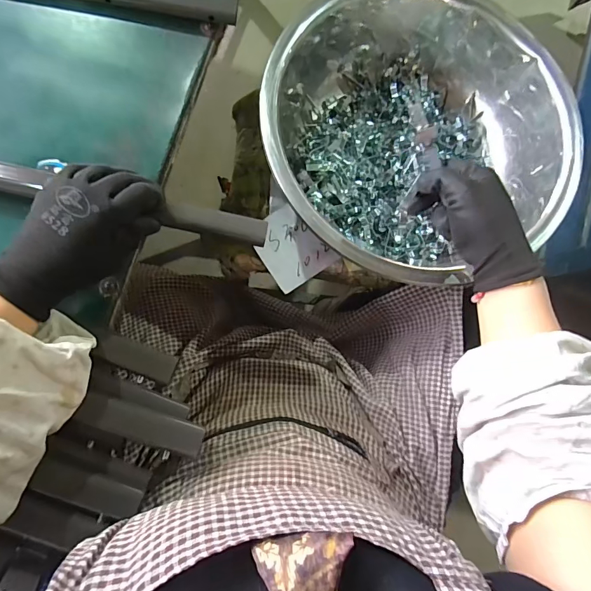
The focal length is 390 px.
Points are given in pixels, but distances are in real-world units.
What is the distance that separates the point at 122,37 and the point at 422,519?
23.69 inches

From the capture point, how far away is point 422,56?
0.573m

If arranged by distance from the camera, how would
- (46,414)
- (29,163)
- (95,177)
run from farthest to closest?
(29,163) > (95,177) > (46,414)

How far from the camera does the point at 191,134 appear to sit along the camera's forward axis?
1.188m

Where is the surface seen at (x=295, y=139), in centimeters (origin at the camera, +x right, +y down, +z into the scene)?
(-0.2, -20.8, 53.8)

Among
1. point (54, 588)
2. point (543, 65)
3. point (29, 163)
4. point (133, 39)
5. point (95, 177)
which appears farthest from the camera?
point (543, 65)

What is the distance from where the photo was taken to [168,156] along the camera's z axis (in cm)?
40.0

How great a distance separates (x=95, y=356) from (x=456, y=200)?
353 mm

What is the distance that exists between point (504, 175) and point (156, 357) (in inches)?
20.37

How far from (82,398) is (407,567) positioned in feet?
0.876

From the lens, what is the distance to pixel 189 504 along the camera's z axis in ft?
0.784

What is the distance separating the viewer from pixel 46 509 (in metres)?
0.303

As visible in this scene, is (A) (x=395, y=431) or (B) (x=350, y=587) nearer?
(B) (x=350, y=587)

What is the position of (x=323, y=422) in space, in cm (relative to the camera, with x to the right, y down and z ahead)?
(3.2, 14.8, 44.2)

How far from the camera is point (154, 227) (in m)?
0.363

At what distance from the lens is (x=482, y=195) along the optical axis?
36.3 cm

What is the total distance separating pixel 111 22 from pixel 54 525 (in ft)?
1.572

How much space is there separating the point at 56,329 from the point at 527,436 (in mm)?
415

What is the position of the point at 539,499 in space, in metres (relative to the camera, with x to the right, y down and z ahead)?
(0.183, 0.154, 0.289)

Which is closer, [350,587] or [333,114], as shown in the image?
[350,587]

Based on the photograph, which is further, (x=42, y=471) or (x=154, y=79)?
(x=154, y=79)

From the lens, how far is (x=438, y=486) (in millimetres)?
449

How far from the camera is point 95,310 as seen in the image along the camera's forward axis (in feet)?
1.200
